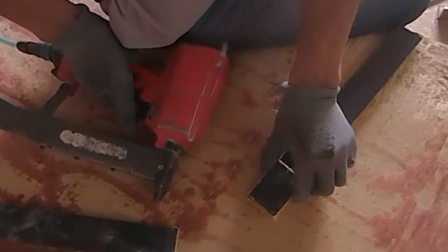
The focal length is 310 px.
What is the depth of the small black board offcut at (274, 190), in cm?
42.6
